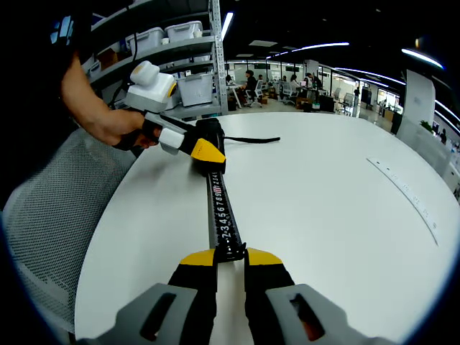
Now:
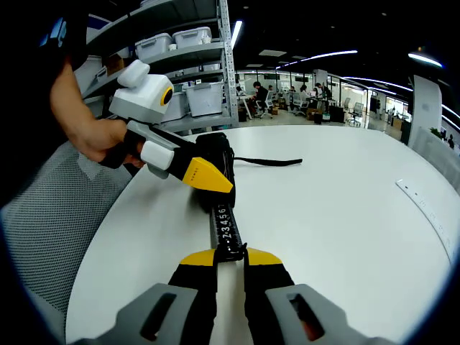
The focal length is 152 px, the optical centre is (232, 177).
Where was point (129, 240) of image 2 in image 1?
[141, 204]
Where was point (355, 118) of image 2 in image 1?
[345, 108]
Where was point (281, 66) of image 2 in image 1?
[271, 56]
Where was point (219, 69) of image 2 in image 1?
[209, 60]
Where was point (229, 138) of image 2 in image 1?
[221, 123]
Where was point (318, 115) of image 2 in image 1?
[308, 104]
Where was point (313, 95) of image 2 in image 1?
[303, 84]
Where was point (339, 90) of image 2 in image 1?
[330, 80]
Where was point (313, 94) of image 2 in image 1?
[303, 84]
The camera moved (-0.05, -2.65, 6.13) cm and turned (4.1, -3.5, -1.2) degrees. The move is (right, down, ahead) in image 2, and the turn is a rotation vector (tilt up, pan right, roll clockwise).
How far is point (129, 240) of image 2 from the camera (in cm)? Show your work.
Same point in image 1: (141, 204)
Lens distortion: too large to triangulate
Depth by eye ≈ 15.1 cm
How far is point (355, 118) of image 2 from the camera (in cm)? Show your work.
Same point in image 1: (345, 108)
Lens distortion: too large to triangulate
Depth by eye ≈ 359.9 cm
